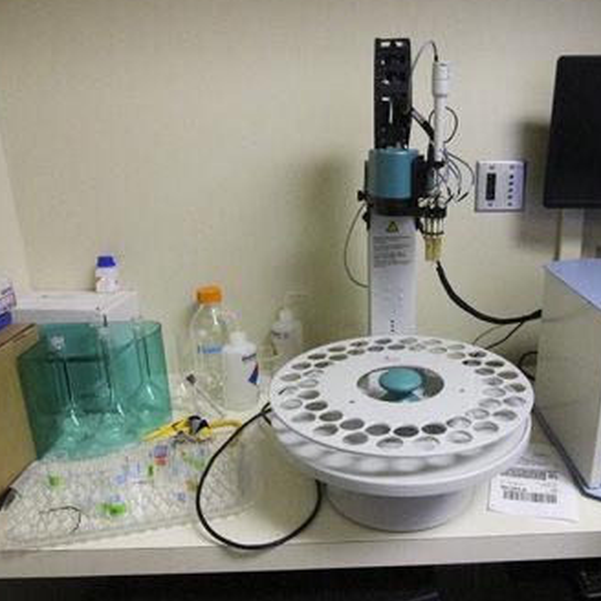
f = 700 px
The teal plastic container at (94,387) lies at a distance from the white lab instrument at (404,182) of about 66.7 cm.
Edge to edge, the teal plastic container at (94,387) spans 24.0 cm.
